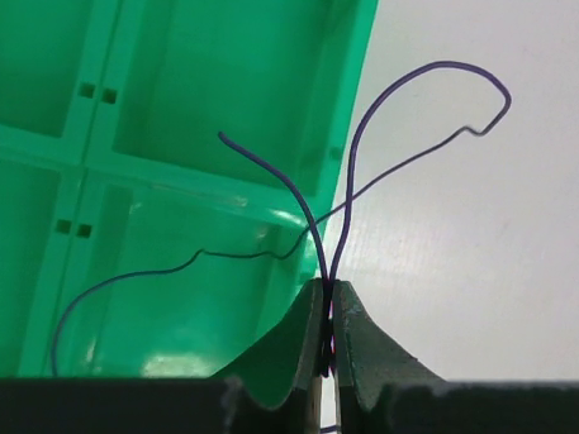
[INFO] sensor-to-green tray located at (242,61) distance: 32.5cm
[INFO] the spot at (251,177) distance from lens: 32.8cm
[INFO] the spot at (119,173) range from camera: 24.1cm
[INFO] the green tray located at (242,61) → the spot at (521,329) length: 28.2cm
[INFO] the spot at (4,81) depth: 30.5cm
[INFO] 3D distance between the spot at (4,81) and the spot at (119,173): 12.2cm
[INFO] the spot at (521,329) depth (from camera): 36.6cm
